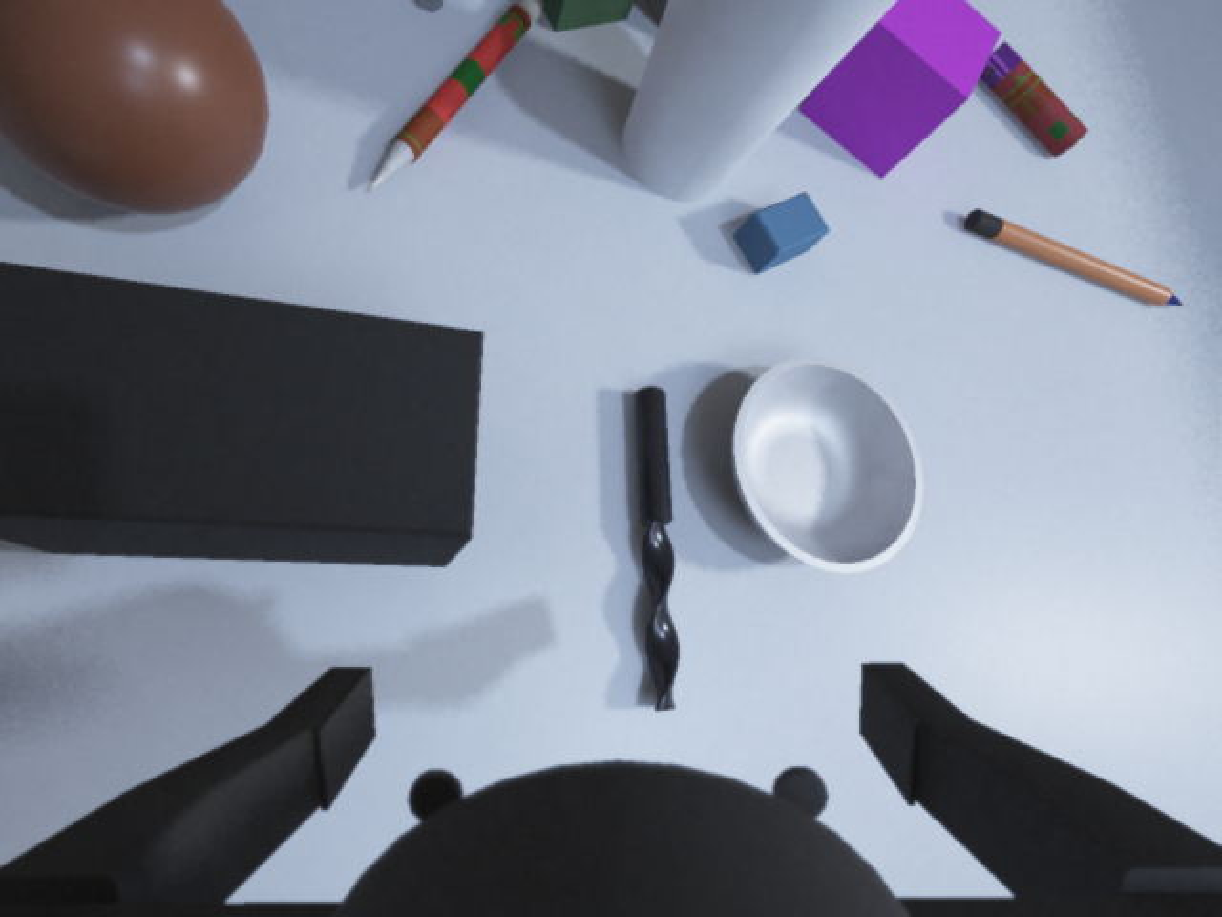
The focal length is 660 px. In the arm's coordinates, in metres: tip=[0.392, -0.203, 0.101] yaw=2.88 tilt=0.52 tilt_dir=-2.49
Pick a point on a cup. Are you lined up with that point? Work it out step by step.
Cup: at (730, 83)
Going straight down, the gripper lands at: (523, 677)
Error right in the image ≈ 0.048 m
Error up in the image ≈ 0.181 m
Image right, in the arm's axes = (cos(yaw), sin(yaw)) = (cos(2.88), sin(2.88)) = (-0.966, 0.259)
Image up, in the arm's axes = (-sin(yaw), cos(yaw)) = (-0.259, -0.966)
Move = error right · image right + error up · image up = 0.048 · (-0.966, 0.259) + 0.181 · (-0.259, -0.966) = (-0.093, -0.162) m
Goal = tip + move = (0.392, -0.203) + (-0.093, -0.162) = (0.299, -0.365) m
Length of the move = √((-0.093)² + (-0.162)²) = 0.187 m
Lined up (within 0.02 m)? 0.187 ≥ 0.02, so no
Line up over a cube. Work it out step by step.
Cube: at (902, 79)
Going straight down, the gripper lands at: (523, 677)
Error right in the image ≈ 0.144 m
Error up in the image ≈ 0.235 m
Image right, in the arm's axes = (cos(yaw), sin(yaw)) = (cos(2.88), sin(2.88)) = (-0.966, 0.259)
Image up, in the arm's axes = (-sin(yaw), cos(yaw)) = (-0.259, -0.966)
Move = error right · image right + error up · image up = 0.144 · (-0.966, 0.259) + 0.235 · (-0.259, -0.966) = (-0.200, -0.190) m
Goal = tip + move = (0.392, -0.203) + (-0.200, -0.190) = (0.192, -0.393) m
Length of the move = √((-0.200)² + (-0.190)²) = 0.276 m
Lined up before moving (within 0.02 m)? 0.276 ≥ 0.02, so no
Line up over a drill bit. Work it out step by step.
Drill bit: at (657, 537)
Going straight down, the gripper lands at: (523, 677)
Error right in the image ≈ 0.043 m
Error up in the image ≈ 0.045 m
Image right, in the arm's axes = (cos(yaw), sin(yaw)) = (cos(2.88), sin(2.88)) = (-0.966, 0.259)
Image up, in the arm's axes = (-sin(yaw), cos(yaw)) = (-0.259, -0.966)
Move = error right · image right + error up · image up = 0.043 · (-0.966, 0.259) + 0.045 · (-0.259, -0.966) = (-0.053, -0.032) m
Goal = tip + move = (0.392, -0.203) + (-0.053, -0.032) = (0.339, -0.235) m
Length of the move = √((-0.053)² + (-0.032)²) = 0.062 m
Lined up before moving (within 0.02 m)? 0.062 ≥ 0.02, so no
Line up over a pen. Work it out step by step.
Pen: at (459, 88)
Going straight down, the gripper lands at: (523, 677)
Error right in the image ≈ -0.032 m
Error up in the image ≈ 0.205 m
Image right, in the arm's axes = (cos(yaw), sin(yaw)) = (cos(2.88), sin(2.88)) = (-0.966, 0.259)
Image up, in the arm's axes = (-sin(yaw), cos(yaw)) = (-0.259, -0.966)
Move = error right · image right + error up · image up = -0.032 · (-0.966, 0.259) + 0.205 · (-0.259, -0.966) = (-0.022, -0.206) m
Goal = tip + move = (0.392, -0.203) + (-0.022, -0.206) = (0.370, -0.409) m
Length of the move = √((-0.022)² + (-0.206)²) = 0.207 m
Lined up before moving (within 0.02 m)? 0.207 ≥ 0.02, so no
